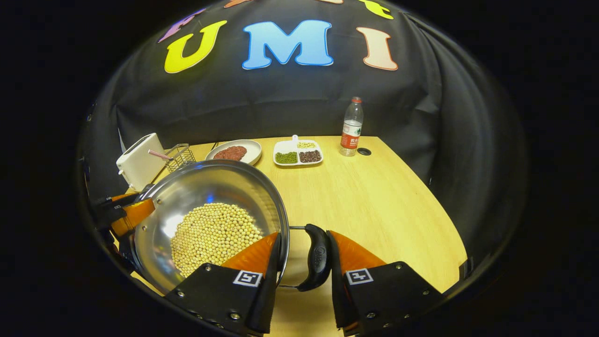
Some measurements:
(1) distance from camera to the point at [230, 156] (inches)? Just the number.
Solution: 18.3
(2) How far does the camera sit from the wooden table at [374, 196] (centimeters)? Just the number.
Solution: 34.5
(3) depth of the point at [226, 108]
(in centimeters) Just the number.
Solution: 51.5
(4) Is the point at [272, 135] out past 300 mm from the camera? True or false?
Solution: True.
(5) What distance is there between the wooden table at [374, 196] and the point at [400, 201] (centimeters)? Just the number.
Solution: 7.7
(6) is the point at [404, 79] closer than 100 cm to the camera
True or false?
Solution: True.
